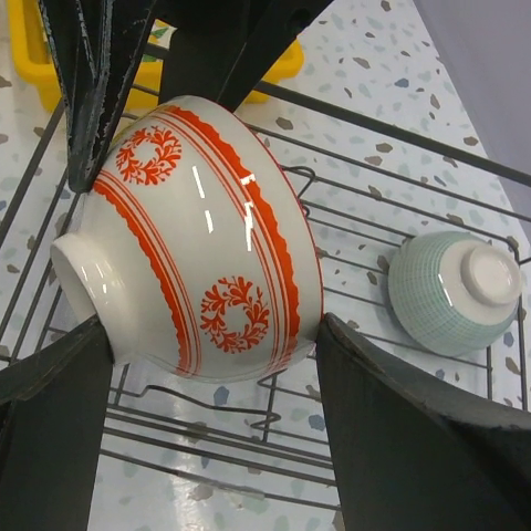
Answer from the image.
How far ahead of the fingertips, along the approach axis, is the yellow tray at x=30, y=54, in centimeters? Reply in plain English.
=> Ignoring sideways offset, the yellow tray at x=30, y=54 is ahead of the fingertips along the gripper's axis by 26.8 cm.
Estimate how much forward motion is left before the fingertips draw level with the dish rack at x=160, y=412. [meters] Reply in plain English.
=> The remaining forward travel before the fingers are even with the dish rack at x=160, y=412 is 0.045 m.
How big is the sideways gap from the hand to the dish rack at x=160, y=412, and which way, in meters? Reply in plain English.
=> The side offset from the fingertips to the dish rack at x=160, y=412 works out to 0.041 m left.
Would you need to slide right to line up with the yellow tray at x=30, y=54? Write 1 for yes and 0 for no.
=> 0
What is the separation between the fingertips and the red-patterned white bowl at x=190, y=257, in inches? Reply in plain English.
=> The red-patterned white bowl at x=190, y=257 sits 1.4 in from the gripper's fingertips.
